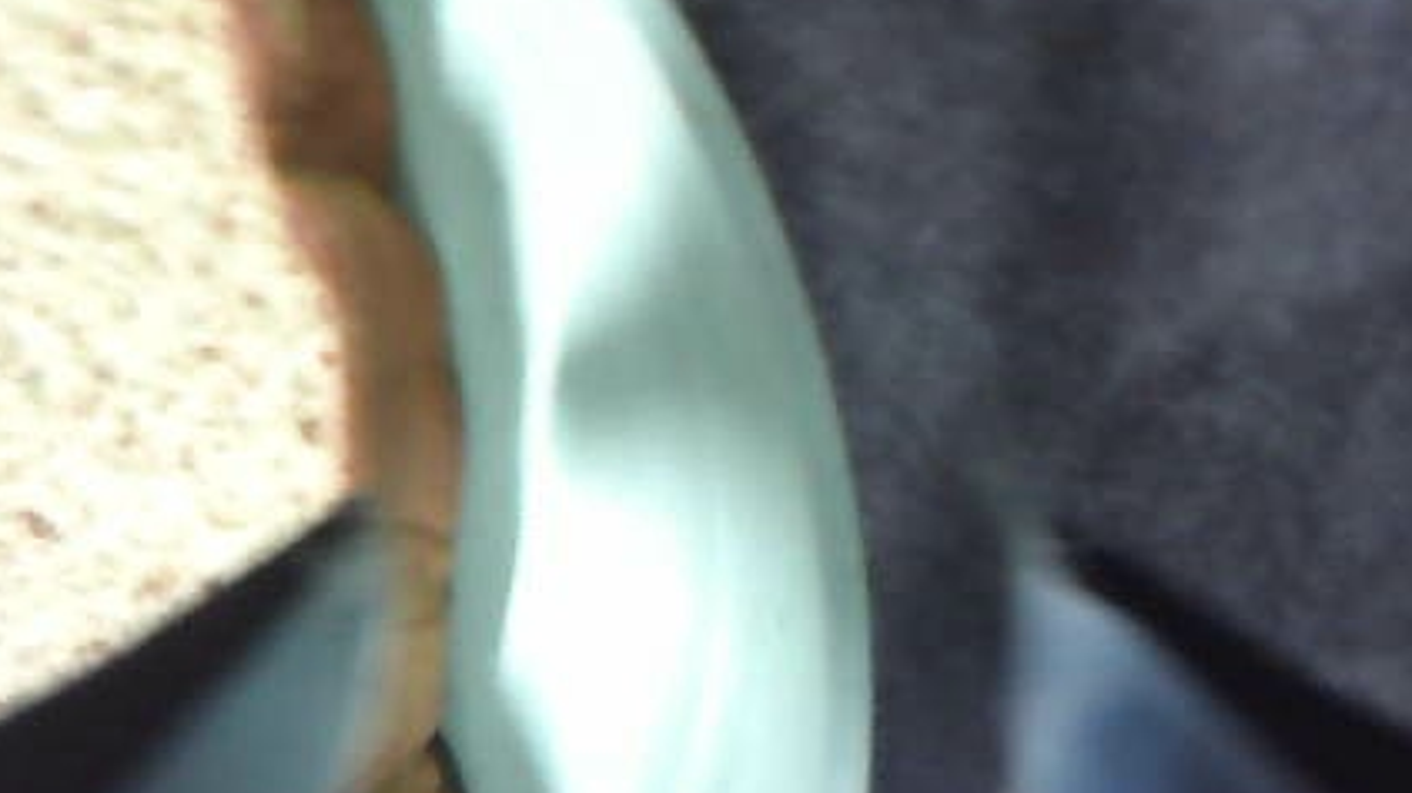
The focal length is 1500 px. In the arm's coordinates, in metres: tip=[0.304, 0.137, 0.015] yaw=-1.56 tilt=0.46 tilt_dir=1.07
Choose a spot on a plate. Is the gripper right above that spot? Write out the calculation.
Plate: at (657, 721)
Where the gripper would land: (723, 513)
Offset right in the picture ~ -0.008 m
Offset up in the picture ~ -0.023 m
Picture right, in the arm's axes = (cos(yaw), sin(yaw)) = (cos(-1.56), sin(-1.56)) = (0.011, -1.000)
Picture up, in the arm's axes = (-sin(yaw), cos(yaw)) = (1.000, 0.011)
Move = offset right * picture right + offset up * picture up = -0.008 * (0.011, -1.000) + (-0.023) * (1.000, 0.011) = (-0.023, 0.008) m
Target = tip + move = (0.304, 0.137) + (-0.023, 0.008) = (0.281, 0.145) m
Length of the move = sqrt((-0.023)**2 + 0.008**2) = 0.024 m
Lined up (within 0.02 m)? 0.024 >= 0.02, so no
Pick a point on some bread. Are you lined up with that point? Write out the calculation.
Bread: at (25, 292)
Where the gripper would land: (723, 513)
Offset right in the picture ~ -0.061 m
Offset up in the picture ~ 0.019 m
Picture right, in the arm's axes = (cos(yaw), sin(yaw)) = (cos(-1.56), sin(-1.56)) = (0.011, -1.000)
Picture up, in the arm's axes = (-sin(yaw), cos(yaw)) = (1.000, 0.011)
Move = offset right * picture right + offset up * picture up = -0.061 * (0.011, -1.000) + 0.019 * (1.000, 0.011) = (0.018, 0.061) m
Target = tip + move = (0.304, 0.137) + (0.018, 0.061) = (0.322, 0.198) m
Length of the move = sqrt(0.018**2 + 0.061**2) = 0.064 m
Lined up (within 0.02 m)? 0.064 >= 0.02, so no
